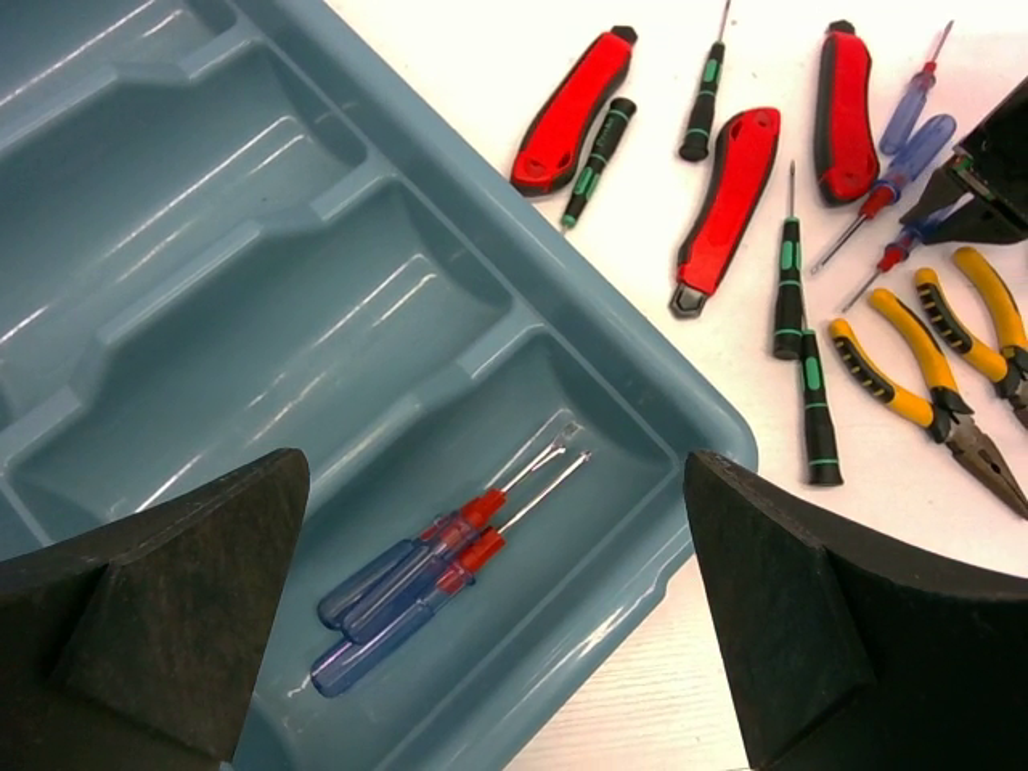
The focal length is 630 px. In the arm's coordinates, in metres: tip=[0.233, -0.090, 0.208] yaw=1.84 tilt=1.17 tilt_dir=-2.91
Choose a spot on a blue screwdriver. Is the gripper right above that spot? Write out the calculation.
Blue screwdriver: pixel (347, 659)
Where the gripper would land: (480, 523)
Gap right in the image ≈ -0.066 m
Gap up in the image ≈ -0.067 m
Image right, in the arm's axes = (cos(yaw), sin(yaw)) = (cos(1.84), sin(1.84)) = (-0.266, 0.964)
Image up, in the arm's axes = (-sin(yaw), cos(yaw)) = (-0.964, -0.266)
Move = gap right * image right + gap up * image up = -0.066 * (-0.266, 0.964) + (-0.067) * (-0.964, -0.266) = (0.082, -0.046) m
Goal = tip + move = (0.233, -0.090) + (0.082, -0.046) = (0.315, -0.136) m
Distance to move = sqrt(0.082^2 + (-0.046)^2) = 0.094 m
Lined up (within 0.02 m)? 0.094 >= 0.02, so no
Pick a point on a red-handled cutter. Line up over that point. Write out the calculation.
Red-handled cutter: pixel (747, 140)
Where the gripper would land: (480, 523)
Gap right in the image ≈ 0.173 m
Gap up in the image ≈ 0.247 m
Image right, in the arm's axes = (cos(yaw), sin(yaw)) = (cos(1.84), sin(1.84)) = (-0.266, 0.964)
Image up, in the arm's axes = (-sin(yaw), cos(yaw)) = (-0.964, -0.266)
Move = gap right * image right + gap up * image up = 0.173 * (-0.266, 0.964) + 0.247 * (-0.964, -0.266) = (-0.284, 0.101) m
Goal = tip + move = (0.233, -0.090) + (-0.284, 0.101) = (-0.051, 0.011) m
Distance to move = sqrt((-0.284)^2 + 0.101^2) = 0.301 m
Lined up before the move (within 0.02 m)? 0.301 >= 0.02, so no
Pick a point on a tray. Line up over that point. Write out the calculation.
Tray: pixel (262, 256)
Where the gripper would land: (480, 523)
Gap right in the image ≈ -0.112 m
Gap up in the image ≈ 0.129 m
Image right, in the arm's axes = (cos(yaw), sin(yaw)) = (cos(1.84), sin(1.84)) = (-0.266, 0.964)
Image up, in the arm's axes = (-sin(yaw), cos(yaw)) = (-0.964, -0.266)
Move = gap right * image right + gap up * image up = -0.112 * (-0.266, 0.964) + 0.129 * (-0.964, -0.266) = (-0.095, -0.142) m
Goal = tip + move = (0.233, -0.090) + (-0.095, -0.142) = (0.138, -0.232) m
Distance to move = sqrt((-0.095)^2 + (-0.142)^2) = 0.171 m
Lined up before the move (within 0.02 m)? 0.171 >= 0.02, so no
